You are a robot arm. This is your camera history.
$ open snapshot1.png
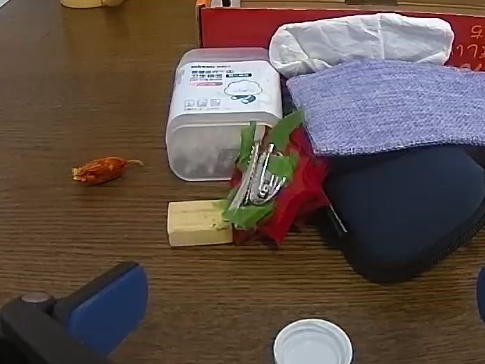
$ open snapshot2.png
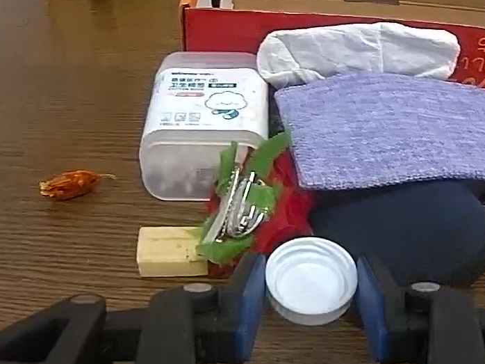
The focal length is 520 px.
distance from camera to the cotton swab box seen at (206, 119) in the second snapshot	24.7 cm.
